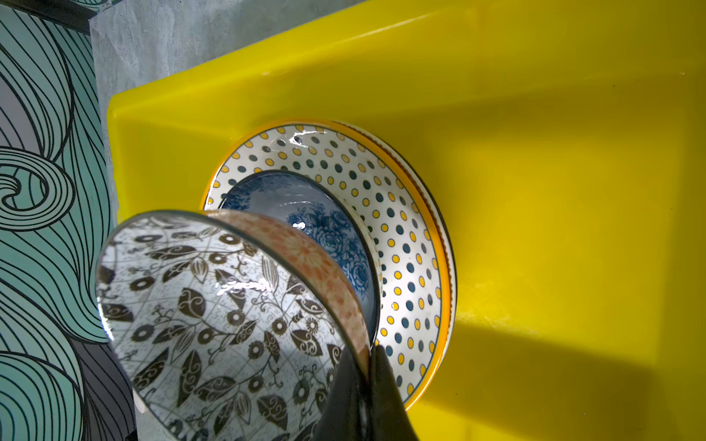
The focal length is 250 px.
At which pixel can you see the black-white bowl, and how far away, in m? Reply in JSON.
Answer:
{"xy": [213, 305], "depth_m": 0.132}

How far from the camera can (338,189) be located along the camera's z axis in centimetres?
18.2

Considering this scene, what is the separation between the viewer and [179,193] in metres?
0.221

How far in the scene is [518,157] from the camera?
0.154 m

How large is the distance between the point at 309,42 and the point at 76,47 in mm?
577

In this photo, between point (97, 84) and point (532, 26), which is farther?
point (97, 84)

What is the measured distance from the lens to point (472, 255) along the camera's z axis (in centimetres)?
17.2

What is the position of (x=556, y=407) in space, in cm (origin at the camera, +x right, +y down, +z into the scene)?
(12.5, 11.5, 16.0)

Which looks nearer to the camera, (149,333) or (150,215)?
(150,215)

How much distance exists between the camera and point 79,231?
0.428 metres

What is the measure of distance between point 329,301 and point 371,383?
26mm

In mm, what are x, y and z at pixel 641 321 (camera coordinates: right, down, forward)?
(154, 54, 137)

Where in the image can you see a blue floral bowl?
(328, 229)

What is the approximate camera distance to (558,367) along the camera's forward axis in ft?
0.517

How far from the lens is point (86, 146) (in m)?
0.428

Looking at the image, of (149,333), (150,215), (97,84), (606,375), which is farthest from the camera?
(97,84)

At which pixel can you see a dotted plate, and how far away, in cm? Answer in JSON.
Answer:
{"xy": [401, 213], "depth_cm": 15.4}

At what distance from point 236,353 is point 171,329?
0.110 ft

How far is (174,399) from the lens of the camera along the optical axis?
0.385ft

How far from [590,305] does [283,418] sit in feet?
0.591
